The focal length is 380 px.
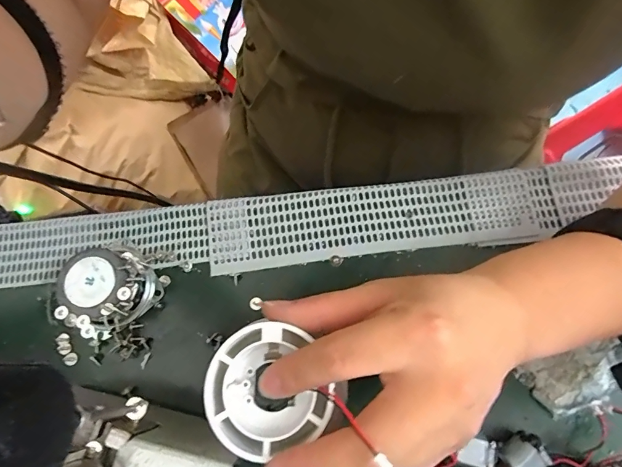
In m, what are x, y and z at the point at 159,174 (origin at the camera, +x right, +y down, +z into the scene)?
(-0.349, -0.135, 0.855)

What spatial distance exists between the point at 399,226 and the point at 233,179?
22.2 cm

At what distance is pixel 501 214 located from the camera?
0.870 feet

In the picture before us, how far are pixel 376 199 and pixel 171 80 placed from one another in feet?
2.558

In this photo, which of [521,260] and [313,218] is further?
[313,218]

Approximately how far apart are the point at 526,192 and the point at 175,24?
879 millimetres

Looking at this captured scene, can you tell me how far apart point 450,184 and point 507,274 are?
98 mm

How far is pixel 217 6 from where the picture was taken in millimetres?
886

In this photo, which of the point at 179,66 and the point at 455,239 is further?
the point at 179,66

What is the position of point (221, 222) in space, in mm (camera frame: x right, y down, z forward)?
(-64, -8, 266)

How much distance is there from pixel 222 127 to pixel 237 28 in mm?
268

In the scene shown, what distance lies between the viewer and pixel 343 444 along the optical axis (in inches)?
5.34

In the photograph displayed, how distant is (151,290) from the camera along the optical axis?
254 millimetres

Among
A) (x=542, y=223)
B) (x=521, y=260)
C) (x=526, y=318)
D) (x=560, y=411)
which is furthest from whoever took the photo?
(x=542, y=223)

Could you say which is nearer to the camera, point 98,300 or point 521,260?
point 521,260

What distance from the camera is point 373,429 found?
0.440ft

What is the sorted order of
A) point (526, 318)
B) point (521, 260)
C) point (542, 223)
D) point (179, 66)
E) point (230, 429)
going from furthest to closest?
point (179, 66)
point (542, 223)
point (521, 260)
point (526, 318)
point (230, 429)

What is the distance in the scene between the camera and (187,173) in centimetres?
91.6

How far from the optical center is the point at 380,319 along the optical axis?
14.5 cm

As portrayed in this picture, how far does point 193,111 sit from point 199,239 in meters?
0.788

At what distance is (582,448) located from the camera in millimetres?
219

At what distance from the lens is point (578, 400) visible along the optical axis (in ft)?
0.743

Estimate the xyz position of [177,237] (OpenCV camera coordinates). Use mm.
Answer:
(-95, 2, 267)
